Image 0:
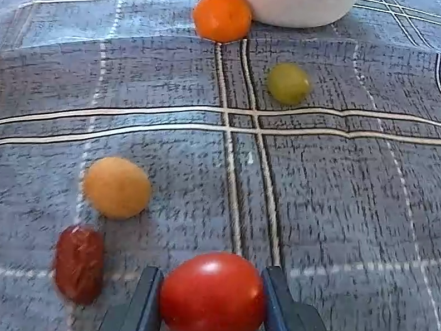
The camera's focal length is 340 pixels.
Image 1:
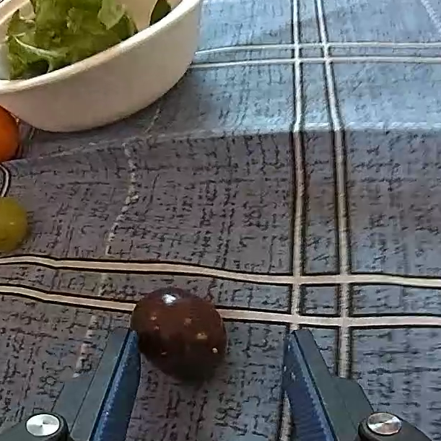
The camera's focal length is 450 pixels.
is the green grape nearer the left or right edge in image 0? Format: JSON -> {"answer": "right"}
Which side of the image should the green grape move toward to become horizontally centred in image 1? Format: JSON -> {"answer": "right"}
